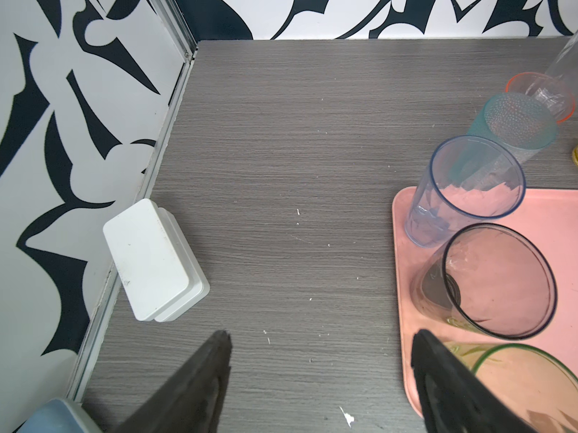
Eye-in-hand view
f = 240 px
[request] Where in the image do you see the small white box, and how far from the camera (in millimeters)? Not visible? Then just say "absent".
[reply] [155, 258], 323 mm
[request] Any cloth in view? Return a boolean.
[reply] false
